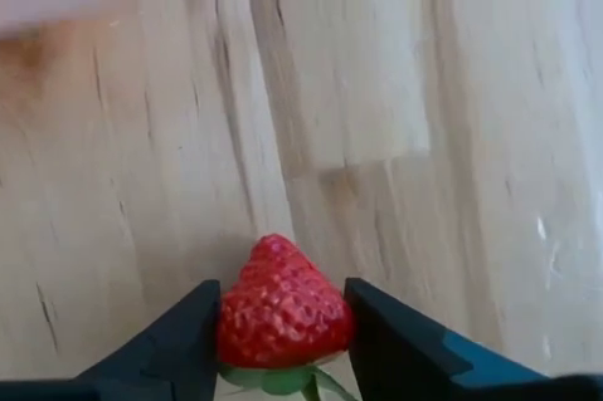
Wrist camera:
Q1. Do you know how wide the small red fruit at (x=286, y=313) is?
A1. Roughly 0.03 metres.

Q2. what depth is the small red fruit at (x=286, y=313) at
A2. 0.09 metres or so.

